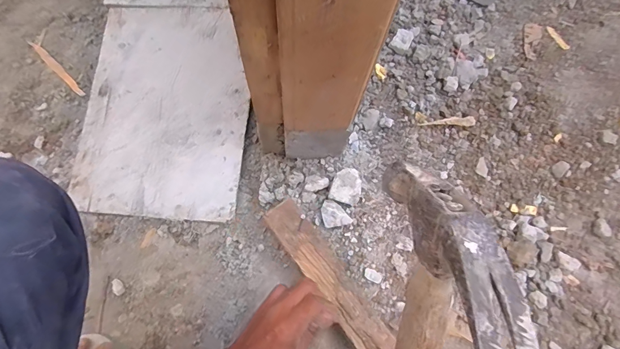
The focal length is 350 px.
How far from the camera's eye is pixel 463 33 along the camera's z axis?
667mm

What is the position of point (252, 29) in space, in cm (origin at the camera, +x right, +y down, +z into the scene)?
(-5.0, -12.4, 30.0)

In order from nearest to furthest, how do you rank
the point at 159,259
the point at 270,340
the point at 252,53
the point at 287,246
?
the point at 252,53 → the point at 270,340 → the point at 287,246 → the point at 159,259

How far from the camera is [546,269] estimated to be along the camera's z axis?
1.926 feet

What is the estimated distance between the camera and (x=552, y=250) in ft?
1.954

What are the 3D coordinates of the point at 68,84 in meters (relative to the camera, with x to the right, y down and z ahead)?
(-0.468, -0.175, 0.681)

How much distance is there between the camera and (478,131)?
61.1 centimetres

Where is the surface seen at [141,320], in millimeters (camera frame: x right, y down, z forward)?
(-273, 236, 567)

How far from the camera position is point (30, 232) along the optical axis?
0.271 metres

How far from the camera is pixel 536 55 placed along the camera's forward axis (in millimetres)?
665

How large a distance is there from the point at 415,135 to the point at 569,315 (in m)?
0.379

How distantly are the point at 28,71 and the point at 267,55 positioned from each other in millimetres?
620

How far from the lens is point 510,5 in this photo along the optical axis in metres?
0.705

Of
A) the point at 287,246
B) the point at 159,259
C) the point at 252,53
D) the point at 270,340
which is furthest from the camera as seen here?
the point at 159,259

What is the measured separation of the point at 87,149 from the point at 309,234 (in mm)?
431

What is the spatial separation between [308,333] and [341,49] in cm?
31.1

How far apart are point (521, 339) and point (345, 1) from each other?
0.236m

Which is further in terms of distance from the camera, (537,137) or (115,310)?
(537,137)

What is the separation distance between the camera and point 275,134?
523 mm

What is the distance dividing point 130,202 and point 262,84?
0.365m

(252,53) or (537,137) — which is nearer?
(252,53)

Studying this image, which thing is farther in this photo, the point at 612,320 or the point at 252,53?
the point at 612,320

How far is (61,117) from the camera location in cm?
66.3
